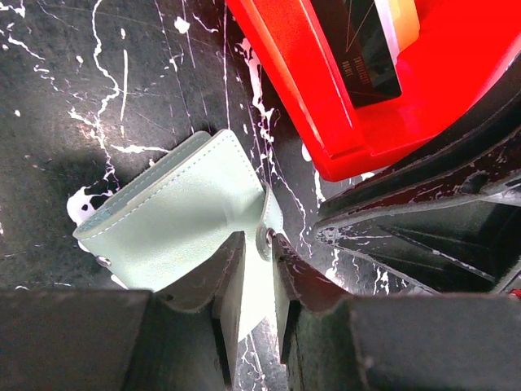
1. Left of the end effector or right of it, where's the black card?
right
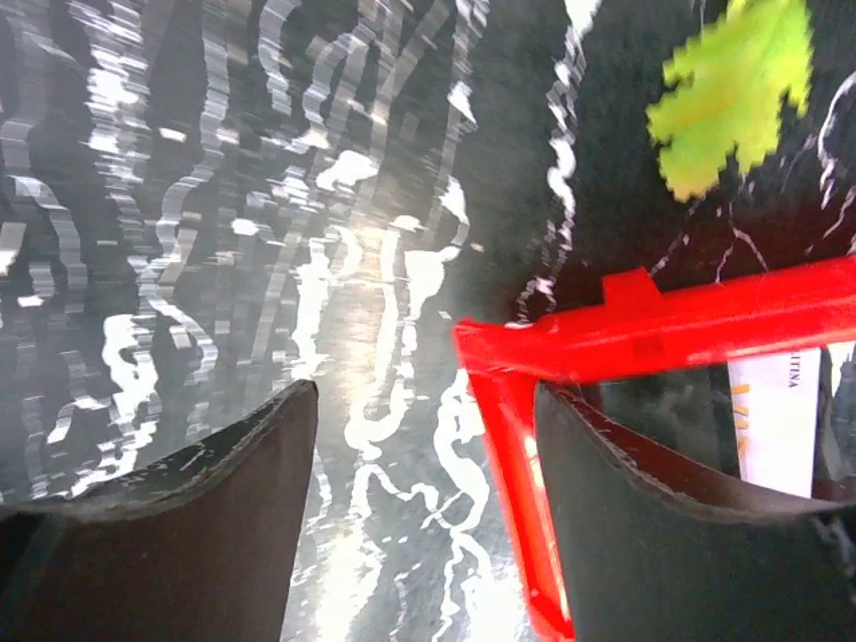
2. Left of the end effector or right of it, where's the red plastic basket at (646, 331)?
right
